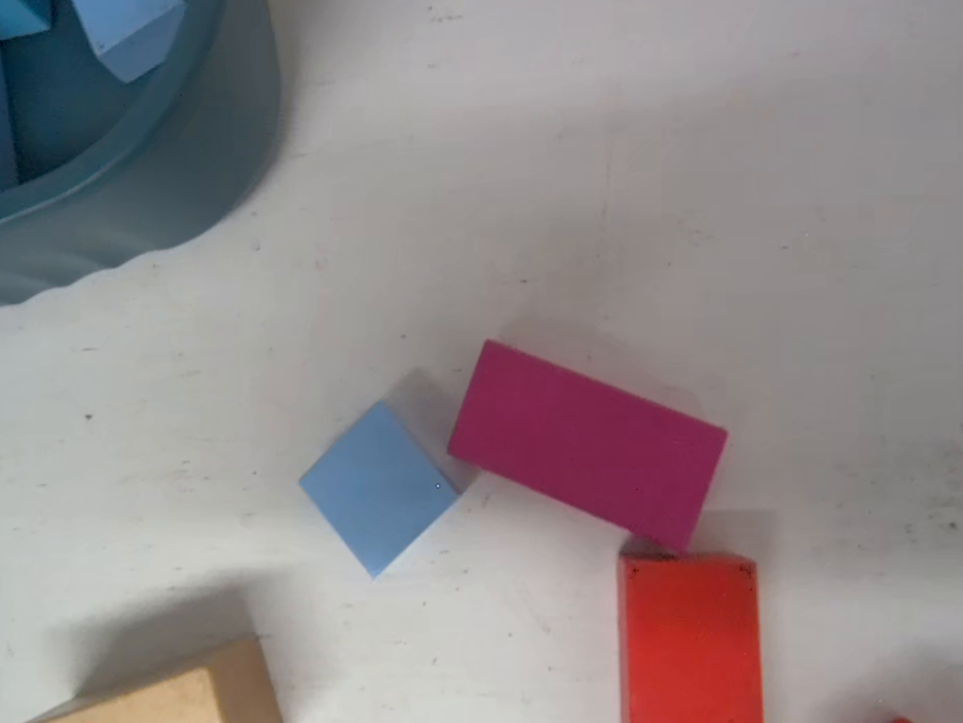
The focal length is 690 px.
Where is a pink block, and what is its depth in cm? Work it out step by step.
Position in the image: (587, 443)
Endpoints: (464, 398), (706, 494)
Size in pixels = √((706 - 464)² + (494 - 398)²) = 260 px
Real size ≈ 6.0 cm
Depth = focal length × real size / size in pixels = 690 × 6.0 / 260 = 15.9 cm
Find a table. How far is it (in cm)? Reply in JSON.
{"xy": [906, 132], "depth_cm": 17.1}
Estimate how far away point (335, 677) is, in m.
0.188
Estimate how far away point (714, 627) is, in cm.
15.9
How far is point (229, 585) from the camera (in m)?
0.193
